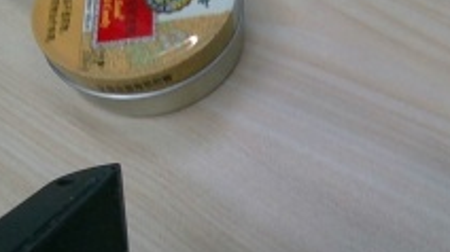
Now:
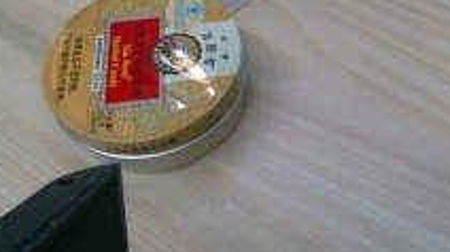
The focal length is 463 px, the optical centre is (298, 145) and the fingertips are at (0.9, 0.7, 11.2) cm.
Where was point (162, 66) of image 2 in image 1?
[155, 5]
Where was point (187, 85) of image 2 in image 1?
[181, 23]
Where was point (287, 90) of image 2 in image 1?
[285, 35]
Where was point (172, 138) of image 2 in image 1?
[167, 75]
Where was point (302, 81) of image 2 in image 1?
[300, 26]
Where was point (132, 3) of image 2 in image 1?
out of view
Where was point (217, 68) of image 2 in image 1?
[211, 7]
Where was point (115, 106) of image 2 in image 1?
[107, 45]
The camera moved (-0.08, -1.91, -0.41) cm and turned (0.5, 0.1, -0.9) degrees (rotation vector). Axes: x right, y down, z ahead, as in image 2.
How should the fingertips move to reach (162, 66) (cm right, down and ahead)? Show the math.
Same point in image 1: (155, 5)
Lens distortion: small
Without the rotation = (155, 5) rotated by (-0.5, -0.1, 0.9) degrees = (157, 7)
Parallax in y = 7 - 66 = -59 px
Pixels from centre = 7 - 145 = -138 px
Depth = (focal length × move down - pixels from centre × move ahead) / parallax = (463 × (-1.91) - (-138) × (-0.41)) / (-59) = (-884.33 - 56.58) / (-59) = -940.91 / (-59) = 15.9 cm
Right of the camera = (x - centre x) × depth / focal length = (162 - 298) × 15.9 / 463 = -4.7 cm
Down from the camera = (y - centre y) × depth / focal length = (66 - 145) × 15.9 / 463 = -2.7 cm
Offset = (right, down, depth) - fingertips = (-4.7, -2.7, 15.9) - (0.9, 0.7, 11.2) = (-5.6, -3.4, 4.7) cm
Between the fingers? no
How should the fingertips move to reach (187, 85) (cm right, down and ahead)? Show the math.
Same point in image 1: (181, 23)
Lens distortion: small
Without the rotation = (181, 23) rotated by (-0.5, -0.1, 0.9) degrees = (182, 25)
Parallax in y = 25 - 85 = -60 px
Pixels from centre = 25 - 145 = -120 px
Depth = (focal length × move down - pixels from centre × move ahead) / parallax = (463 × (-1.91) - (-120) × (-0.41)) / (-60) = (-884.33 - 49.2) / (-60) = -933.53 / (-60) = 15.6 cm
Right of the camera = (x - centre x) × depth / focal length = (187 - 298) × 15.6 / 463 = -3.7 cm
Down from the camera = (y - centre y) × depth / focal length = (85 - 145) × 15.6 / 463 = -2.0 cm
Offset = (right, down, depth) - fingertips = (-3.7, -2.0, 15.6) - (0.9, 0.7, 11.2) = (-4.6, -2.7, 4.4) cm
Between the fingers? no
